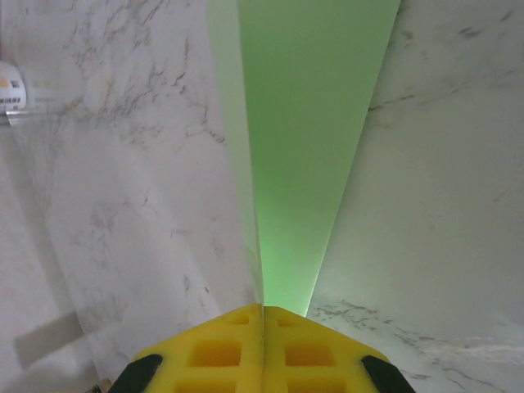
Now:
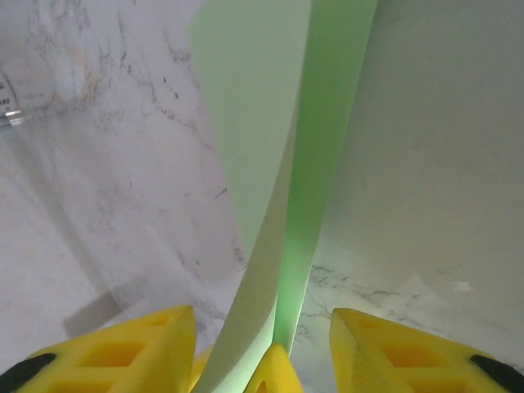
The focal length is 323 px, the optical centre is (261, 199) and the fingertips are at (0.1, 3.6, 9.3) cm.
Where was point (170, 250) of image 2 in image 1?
[174, 274]
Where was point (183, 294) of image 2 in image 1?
[177, 322]
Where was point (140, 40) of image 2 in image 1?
[206, 64]
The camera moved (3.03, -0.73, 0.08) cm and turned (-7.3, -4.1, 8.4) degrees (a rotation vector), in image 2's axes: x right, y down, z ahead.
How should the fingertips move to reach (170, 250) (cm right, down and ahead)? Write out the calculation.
In image 1: (174, 274)
Lens distortion: small
Without the rotation = (174, 274) rotated by (7.3, 4.1, -8.4) degrees = (208, 241)
Disparity in x = 208 − 170 = 38 px
Pixels from centre = 208 − 261 = -53 px
Depth = (focal length × move right − pixels from centre × move ahead) / disparity = (323 × 3.03 − (-53) × 0.08) / 38 = (978.69 − (-4.24)) / 38 = 982.93 / 38 = 25.9 cm
Right of the camera = (x − centre x) × depth / focal length = (170 − 261) × 25.9 / 323 = -7.3 cm
Down from the camera = (y − centre y) × depth / focal length = (250 − 199) × 25.9 / 323 = 4.1 cm
Offset = (right, down, depth) − fingertips = (-7.3, 4.1, 25.9) − (0.1, 3.6, 9.3) = (-7.4, 0.5, 16.6) cm
If I closed now, would that point be between the fingertips? no
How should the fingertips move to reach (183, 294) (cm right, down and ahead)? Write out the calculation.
In image 1: (177, 322)
Lens distortion: small
Without the rotation = (177, 322) rotated by (7.3, 4.1, -8.4) degrees = (219, 284)
Disparity in x = 219 − 183 = 36 px
Pixels from centre = 219 − 261 = -42 px
Depth = (focal length × move right − pixels from centre × move ahead) / disparity = (323 × 3.03 − (-42) × 0.08) / 36 = (978.69 − (-3.36)) / 36 = 982.05 / 36 = 27.3 cm
Right of the camera = (x − centre x) × depth / focal length = (183 − 261) × 27.3 / 323 = -6.6 cm
Down from the camera = (y − centre y) × depth / focal length = (294 − 199) × 27.3 / 323 = 8.0 cm
Offset = (right, down, depth) − fingertips = (-6.6, 8.0, 27.3) − (0.1, 3.6, 9.3) = (-6.7, 4.4, 18.0) cm
If I closed now, would that point be between the fingertips? no
